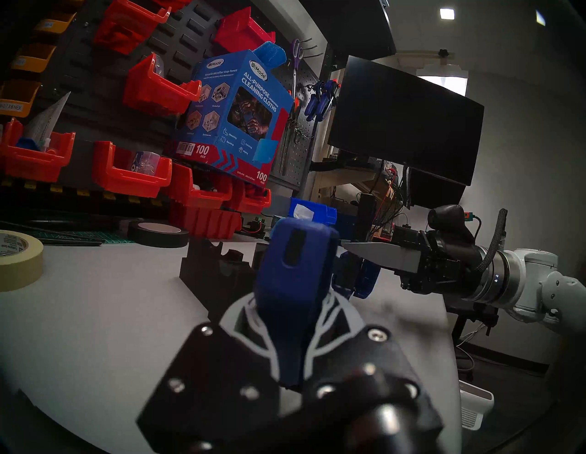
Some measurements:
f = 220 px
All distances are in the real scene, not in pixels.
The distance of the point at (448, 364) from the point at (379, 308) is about 5.4 inches.
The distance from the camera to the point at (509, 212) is 73.9 inches.
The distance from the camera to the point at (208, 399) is 2.0 inches.
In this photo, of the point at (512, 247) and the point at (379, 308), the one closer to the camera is the point at (379, 308).
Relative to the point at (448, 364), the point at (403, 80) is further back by 22.1 inches.
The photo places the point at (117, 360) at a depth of 4.5 inches.
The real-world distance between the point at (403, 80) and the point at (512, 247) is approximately 86.4 inches.
